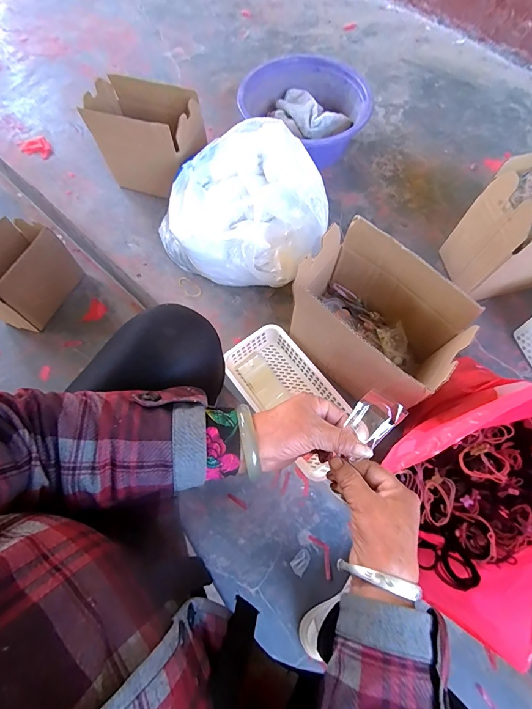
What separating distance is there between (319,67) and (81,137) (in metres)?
0.60

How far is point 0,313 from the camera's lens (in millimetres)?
847

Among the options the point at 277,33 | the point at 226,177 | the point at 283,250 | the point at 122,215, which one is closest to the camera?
the point at 283,250

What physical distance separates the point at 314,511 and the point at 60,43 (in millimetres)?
1445

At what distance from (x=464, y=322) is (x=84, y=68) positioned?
3.831ft

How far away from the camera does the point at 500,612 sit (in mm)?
417

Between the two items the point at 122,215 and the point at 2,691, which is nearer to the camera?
the point at 2,691

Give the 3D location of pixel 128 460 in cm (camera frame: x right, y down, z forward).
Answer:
(-12.0, 9.2, 30.8)

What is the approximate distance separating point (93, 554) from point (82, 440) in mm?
98

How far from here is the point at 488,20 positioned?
97.9 centimetres

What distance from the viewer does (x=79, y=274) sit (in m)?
0.96

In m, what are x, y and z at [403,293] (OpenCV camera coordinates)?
(0.218, -0.096, 0.562)

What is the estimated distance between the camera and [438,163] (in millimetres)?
854

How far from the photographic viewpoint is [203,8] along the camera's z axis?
107.1 centimetres

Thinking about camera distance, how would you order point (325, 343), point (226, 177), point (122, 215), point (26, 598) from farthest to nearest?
point (122, 215) > point (226, 177) > point (325, 343) > point (26, 598)

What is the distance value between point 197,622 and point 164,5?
149.7 centimetres

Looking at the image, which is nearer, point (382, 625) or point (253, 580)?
point (382, 625)

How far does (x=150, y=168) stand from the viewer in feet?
2.49

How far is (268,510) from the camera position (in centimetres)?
75.6

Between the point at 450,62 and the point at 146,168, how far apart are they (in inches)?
36.10

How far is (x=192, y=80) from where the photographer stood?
96.1 centimetres

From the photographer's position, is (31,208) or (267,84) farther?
(31,208)

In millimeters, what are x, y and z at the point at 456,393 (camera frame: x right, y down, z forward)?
(311, 63, 580)
